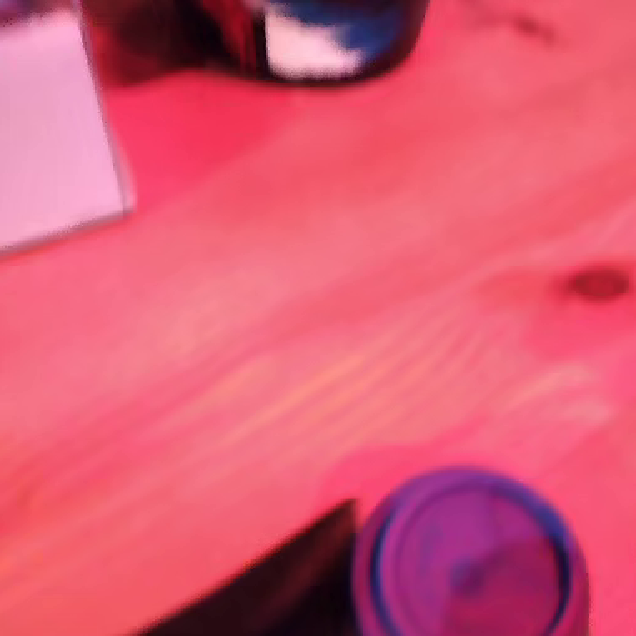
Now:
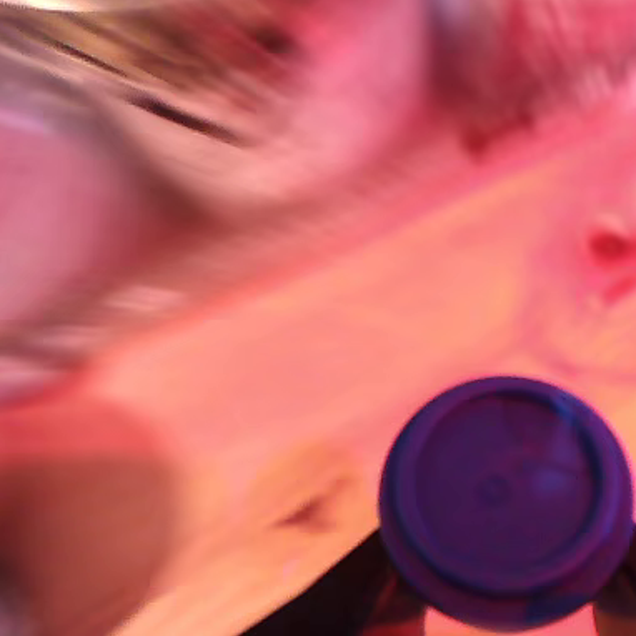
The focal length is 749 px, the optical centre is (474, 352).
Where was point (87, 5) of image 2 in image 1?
out of view
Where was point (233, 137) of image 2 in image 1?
out of view
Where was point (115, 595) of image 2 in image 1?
out of view
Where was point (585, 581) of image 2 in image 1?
on the gripper
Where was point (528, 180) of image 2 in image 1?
out of view
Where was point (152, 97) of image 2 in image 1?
out of view
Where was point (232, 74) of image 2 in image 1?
out of view
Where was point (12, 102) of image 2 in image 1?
out of view
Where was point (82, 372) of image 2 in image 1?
out of view
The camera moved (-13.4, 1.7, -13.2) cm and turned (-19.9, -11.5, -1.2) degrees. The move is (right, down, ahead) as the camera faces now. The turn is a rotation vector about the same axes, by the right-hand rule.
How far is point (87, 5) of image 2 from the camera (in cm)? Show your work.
In image 1: out of view, so can't triangulate
Depth ≈ 15.4 cm
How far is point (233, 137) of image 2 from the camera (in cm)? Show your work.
In image 1: out of view, so can't triangulate
Depth ≈ 18.4 cm
